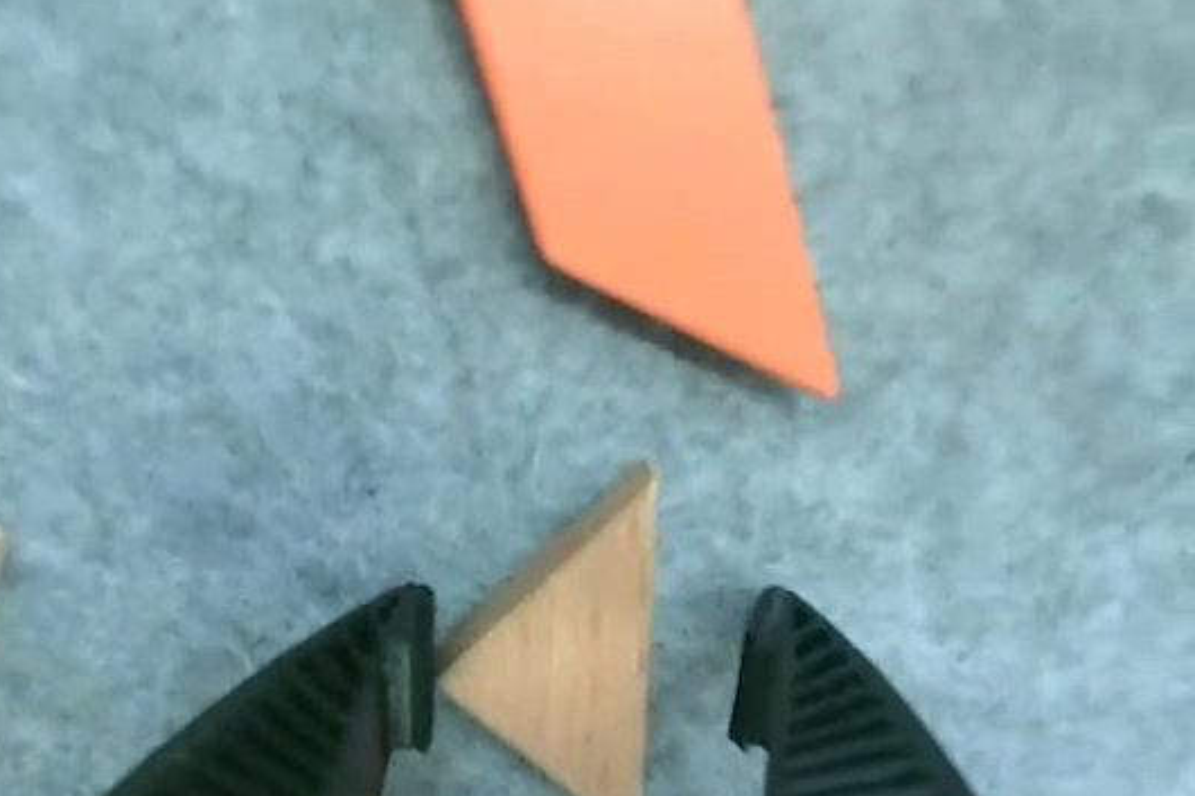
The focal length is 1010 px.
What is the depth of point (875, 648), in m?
0.13
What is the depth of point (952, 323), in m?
0.11
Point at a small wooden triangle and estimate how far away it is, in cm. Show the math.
Location: (585, 682)
Opposite edges: (445, 638), (648, 650)
Size in pixels = √((648 − 445)² + (650 − 638)²) = 203 px
Actual size ≈ 2.4 cm
Distance from the camera = focal length × actual size ÷ size in pixels = 1010 × 2.4 ÷ 203 = 11.9 cm
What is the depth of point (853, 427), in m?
0.12
